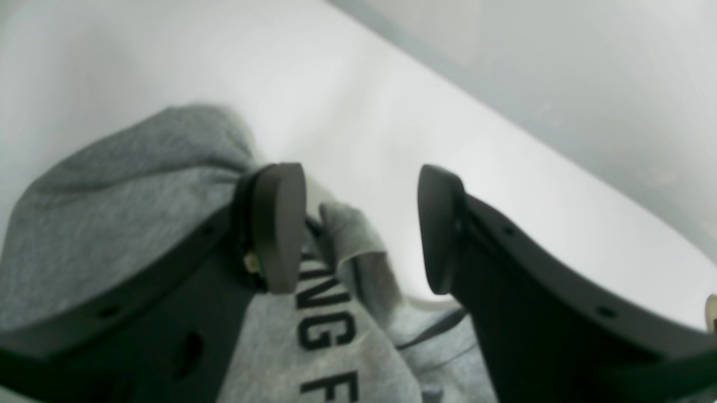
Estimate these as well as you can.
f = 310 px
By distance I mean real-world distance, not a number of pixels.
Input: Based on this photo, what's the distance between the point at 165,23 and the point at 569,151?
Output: Close to 55.8 centimetres.
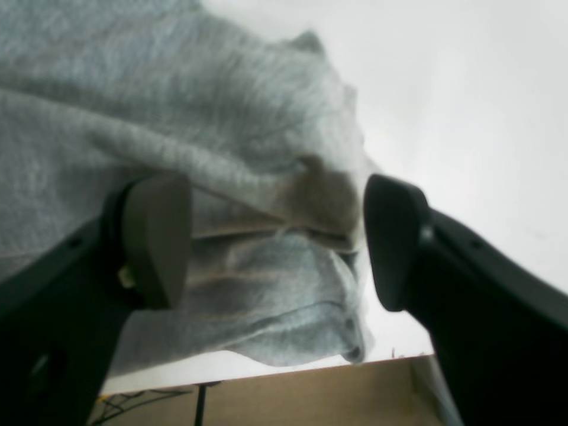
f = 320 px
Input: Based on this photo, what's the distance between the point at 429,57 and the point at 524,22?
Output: Close to 6.7 centimetres.
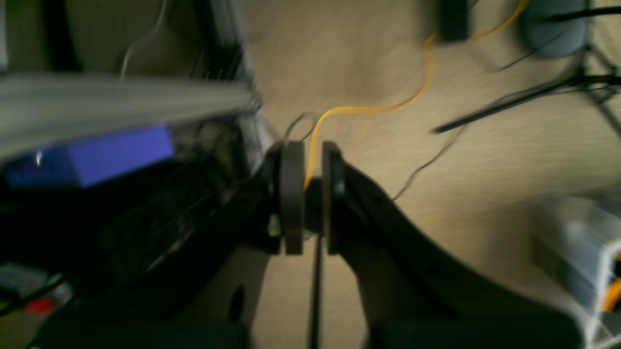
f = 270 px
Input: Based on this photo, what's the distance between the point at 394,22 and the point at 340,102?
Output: Close to 23.2 centimetres.
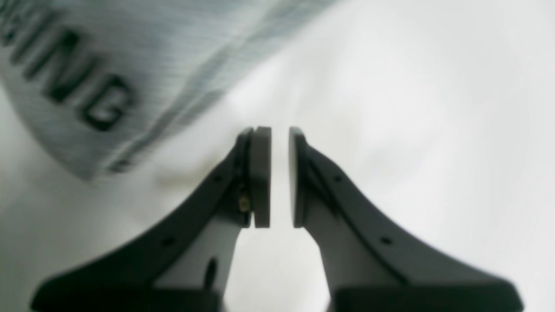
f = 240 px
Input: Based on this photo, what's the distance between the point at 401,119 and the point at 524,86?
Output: Close to 12.6 centimetres.
